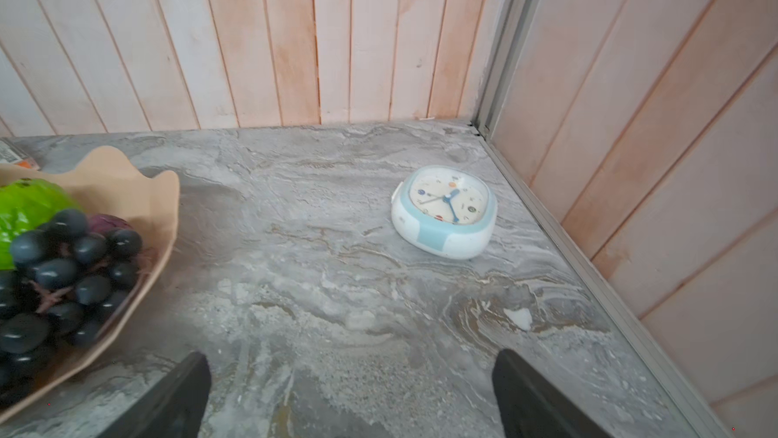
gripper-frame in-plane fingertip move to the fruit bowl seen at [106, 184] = 9.3 in to the left and 1.2 in down
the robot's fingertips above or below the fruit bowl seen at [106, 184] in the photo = below
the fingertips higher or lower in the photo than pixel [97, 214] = lower
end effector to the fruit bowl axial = 8.1 in
